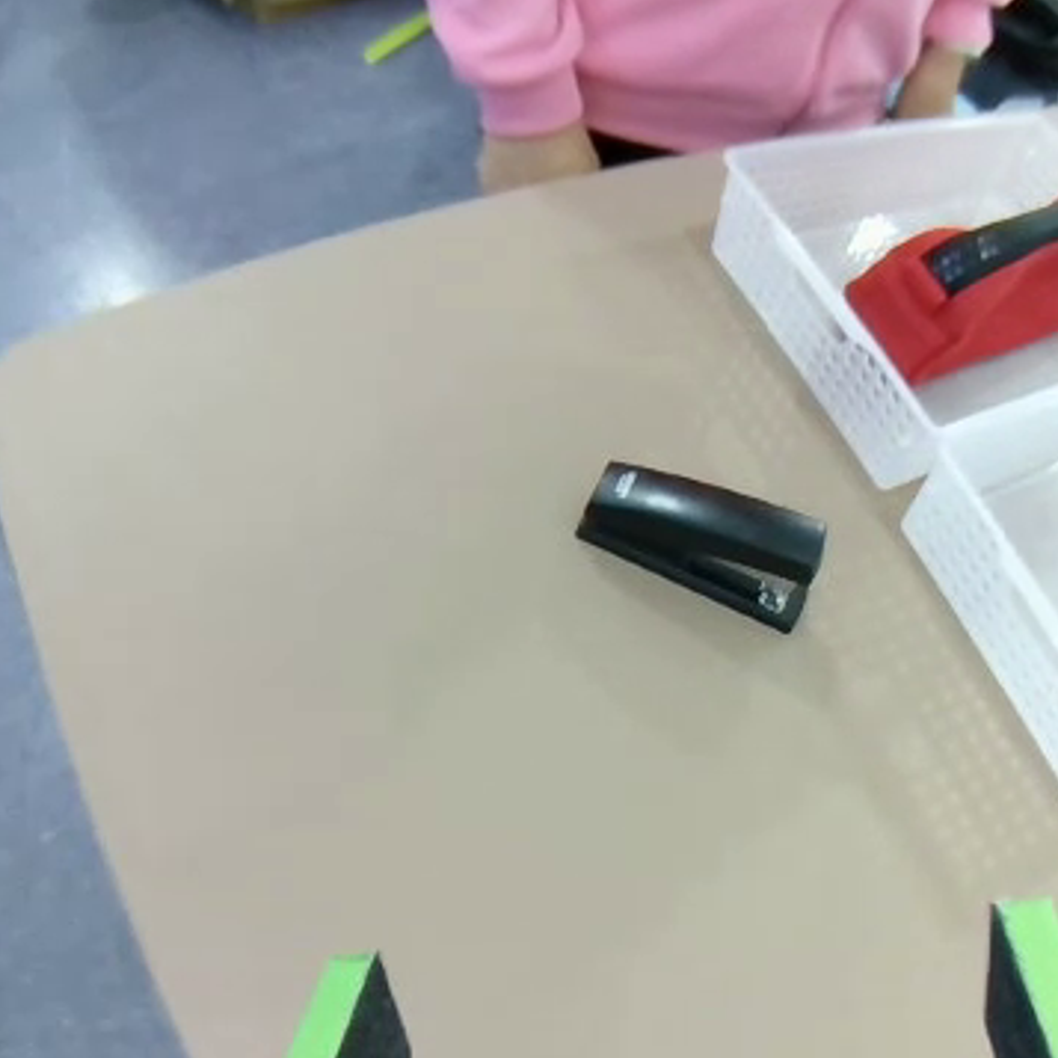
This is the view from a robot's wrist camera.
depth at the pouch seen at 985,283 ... 0.54 m
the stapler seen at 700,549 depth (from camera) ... 0.50 m
